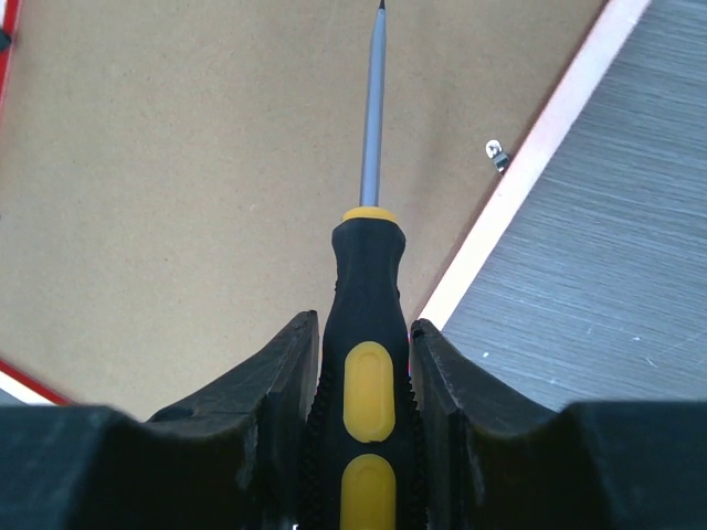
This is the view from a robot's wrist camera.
(1) Of the spot at pixel 185,180 and the spot at pixel 299,430, which lies nearer to the camera?
Solution: the spot at pixel 299,430
(2) For this image, determine the depth of the spot at pixel 109,294. (Unit: millimeters)
Solution: approximately 352 millimetres
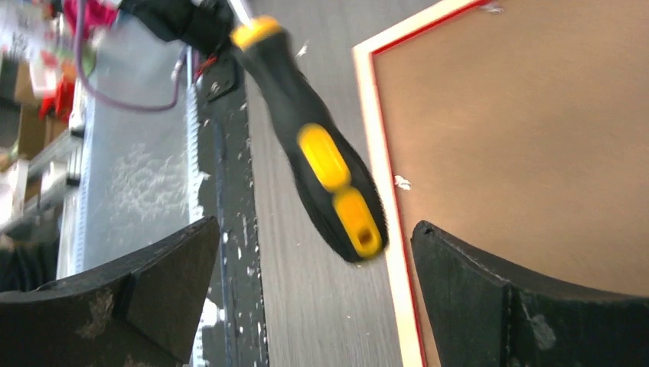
(3) Of the spot at pixel 189,166 and the spot at pixel 342,345, which lies nearer to the camera?
Solution: the spot at pixel 342,345
(4) For this image, determine the depth of the spot at pixel 84,64. (Unit: millimeters)
Solution: approximately 774 millimetres
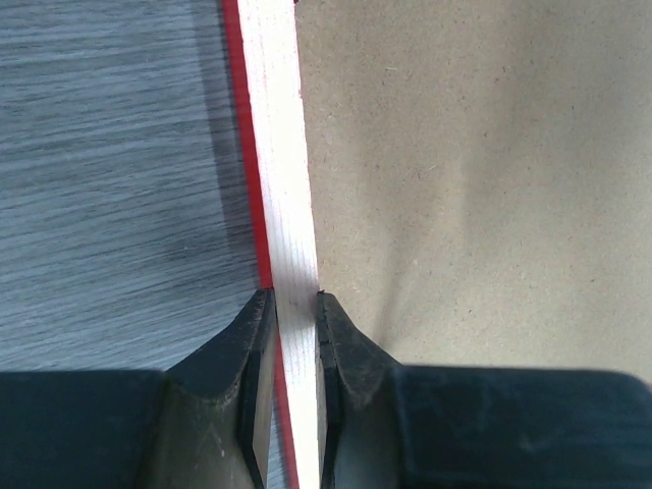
(5) Of the spot at pixel 505,178 and the spot at pixel 139,177, which lies nearer to the camera?
Solution: the spot at pixel 139,177
(6) For this image, determine the depth of the spot at pixel 406,361. (Unit: millimeters)
Solution: approximately 186 millimetres
